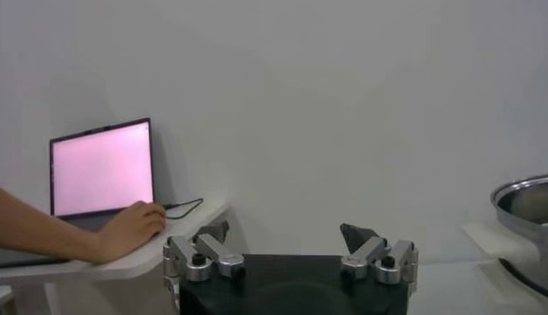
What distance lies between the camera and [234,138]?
74.7 centimetres

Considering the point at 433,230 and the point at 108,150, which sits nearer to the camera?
the point at 433,230

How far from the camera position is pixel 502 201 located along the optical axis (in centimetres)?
39.3

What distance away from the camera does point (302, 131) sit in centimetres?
69.9

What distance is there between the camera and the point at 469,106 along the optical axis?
60.1 cm

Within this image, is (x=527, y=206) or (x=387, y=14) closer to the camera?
(x=527, y=206)

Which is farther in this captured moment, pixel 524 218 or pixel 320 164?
pixel 320 164

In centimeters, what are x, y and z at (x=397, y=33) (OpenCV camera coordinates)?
(26.8, -26.9, 62.6)

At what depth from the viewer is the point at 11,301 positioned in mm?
965

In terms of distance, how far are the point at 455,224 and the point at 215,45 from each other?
0.71m

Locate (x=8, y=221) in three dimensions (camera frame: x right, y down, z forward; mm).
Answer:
(-360, 86, 385)

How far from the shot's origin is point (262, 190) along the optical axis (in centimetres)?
73.9

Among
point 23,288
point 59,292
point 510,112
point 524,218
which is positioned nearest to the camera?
point 524,218

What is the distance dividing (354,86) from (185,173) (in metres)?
0.49

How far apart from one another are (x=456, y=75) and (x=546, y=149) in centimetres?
22.6

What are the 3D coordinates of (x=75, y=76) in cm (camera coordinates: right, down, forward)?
(-59.7, -24.3, 85.8)

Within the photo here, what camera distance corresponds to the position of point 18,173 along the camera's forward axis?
95.2 centimetres

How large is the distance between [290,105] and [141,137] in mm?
412

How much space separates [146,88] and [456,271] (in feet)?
2.87

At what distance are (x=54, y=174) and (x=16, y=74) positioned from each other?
35.7cm

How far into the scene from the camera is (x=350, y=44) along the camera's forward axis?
65.3 centimetres

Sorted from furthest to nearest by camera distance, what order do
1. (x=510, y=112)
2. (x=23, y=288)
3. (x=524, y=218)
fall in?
(x=23, y=288) → (x=510, y=112) → (x=524, y=218)

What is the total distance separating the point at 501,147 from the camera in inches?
23.33
